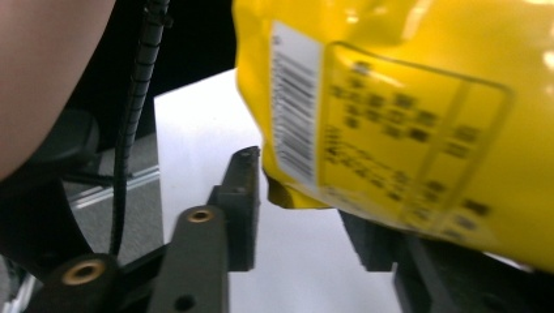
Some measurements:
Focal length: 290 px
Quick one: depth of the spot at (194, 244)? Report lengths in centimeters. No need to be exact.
about 6 centimeters
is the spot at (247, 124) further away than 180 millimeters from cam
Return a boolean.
true
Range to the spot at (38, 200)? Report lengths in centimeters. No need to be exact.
about 27 centimeters
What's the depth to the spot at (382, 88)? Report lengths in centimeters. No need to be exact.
about 5 centimeters
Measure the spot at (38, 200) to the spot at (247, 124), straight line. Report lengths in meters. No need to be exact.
about 0.22 meters
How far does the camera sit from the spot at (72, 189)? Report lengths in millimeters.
about 1253 millimeters
